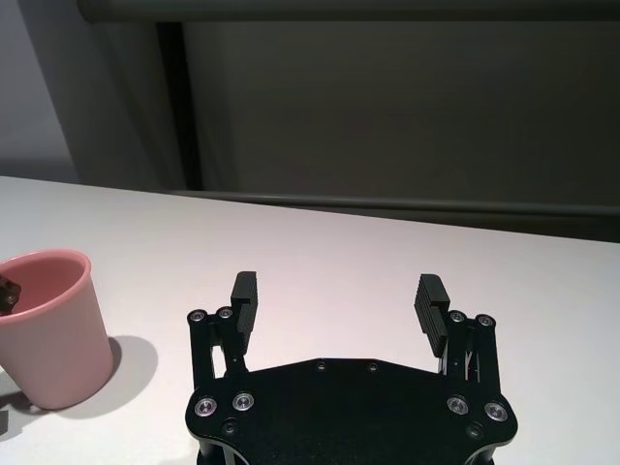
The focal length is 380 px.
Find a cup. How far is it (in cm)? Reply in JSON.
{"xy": [54, 346], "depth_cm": 21.3}
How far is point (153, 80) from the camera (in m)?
0.840
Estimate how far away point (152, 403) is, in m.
0.241
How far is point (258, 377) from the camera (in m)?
0.112
